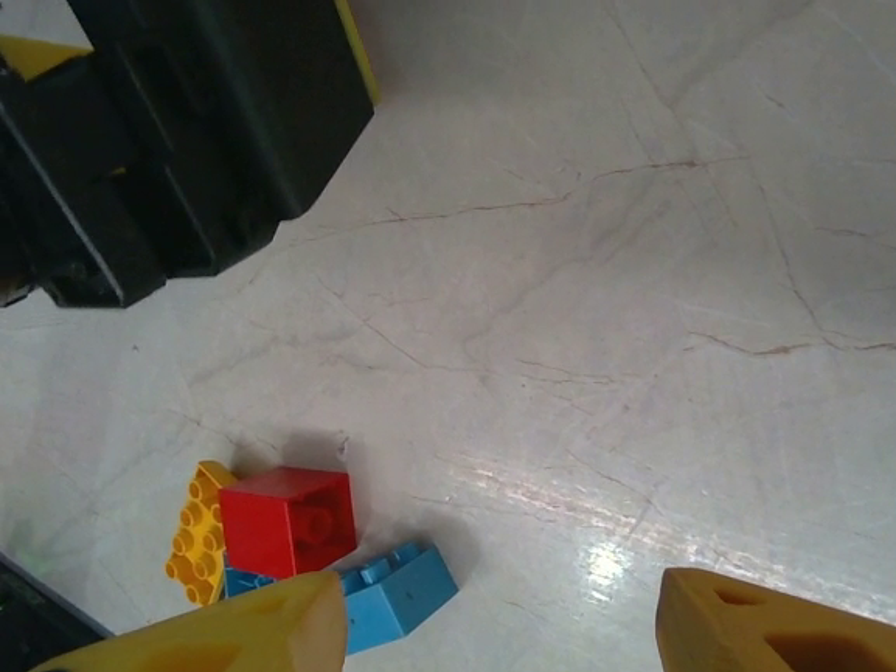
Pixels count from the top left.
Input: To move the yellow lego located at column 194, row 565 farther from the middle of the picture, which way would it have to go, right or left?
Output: left
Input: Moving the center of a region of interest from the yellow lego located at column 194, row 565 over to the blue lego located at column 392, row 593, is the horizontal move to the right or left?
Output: right
